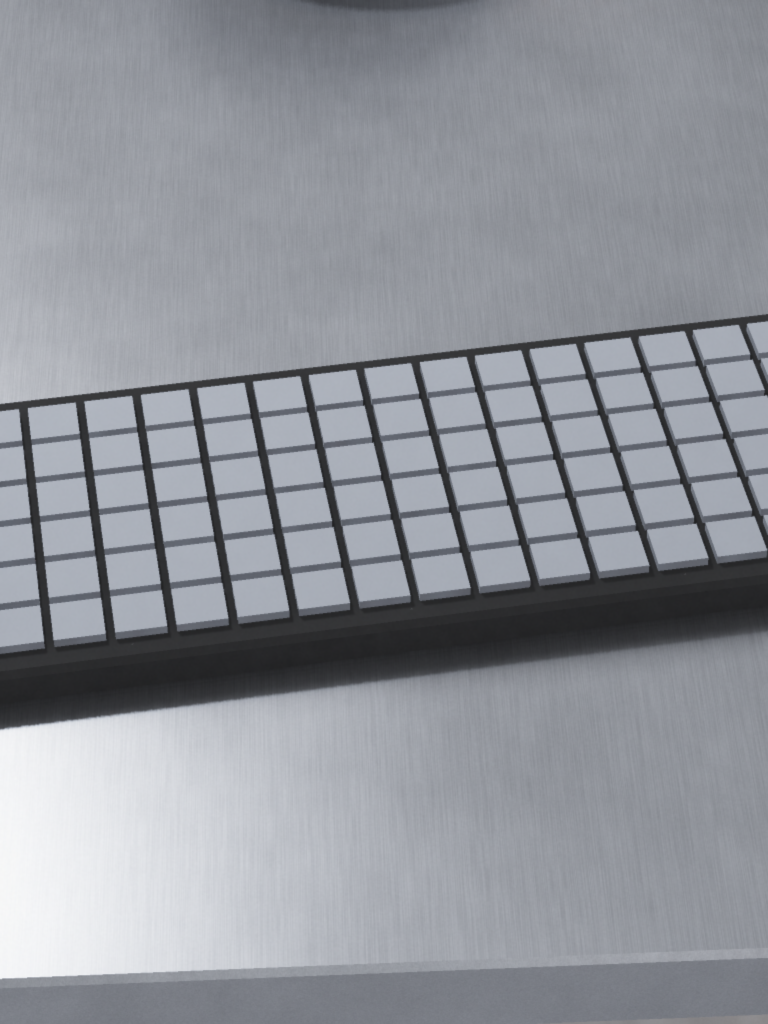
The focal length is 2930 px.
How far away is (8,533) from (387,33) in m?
0.332

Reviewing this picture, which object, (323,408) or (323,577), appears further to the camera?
(323,408)

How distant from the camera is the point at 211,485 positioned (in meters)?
0.954

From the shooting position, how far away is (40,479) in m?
0.955

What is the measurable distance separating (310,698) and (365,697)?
0.67 inches

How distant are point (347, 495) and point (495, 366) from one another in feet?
0.265

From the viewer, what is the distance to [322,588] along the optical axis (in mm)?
914

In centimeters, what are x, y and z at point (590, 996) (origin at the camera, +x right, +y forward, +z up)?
(5.9, 83.7, -13.8)

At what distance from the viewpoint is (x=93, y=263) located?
1.065 m

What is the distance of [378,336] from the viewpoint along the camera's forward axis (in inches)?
40.60

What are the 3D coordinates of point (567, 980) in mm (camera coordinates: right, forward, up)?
(52, 831, -133)

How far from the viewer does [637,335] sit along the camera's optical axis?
1.007 meters

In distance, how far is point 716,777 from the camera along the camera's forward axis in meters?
0.875

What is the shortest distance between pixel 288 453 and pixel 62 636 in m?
0.107

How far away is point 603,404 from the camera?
979 mm

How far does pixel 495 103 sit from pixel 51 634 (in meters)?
0.335

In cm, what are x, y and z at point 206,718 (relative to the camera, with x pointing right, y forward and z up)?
(-5.4, 89.7, -6.3)

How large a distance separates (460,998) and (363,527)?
0.553ft

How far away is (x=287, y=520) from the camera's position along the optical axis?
3.074 ft
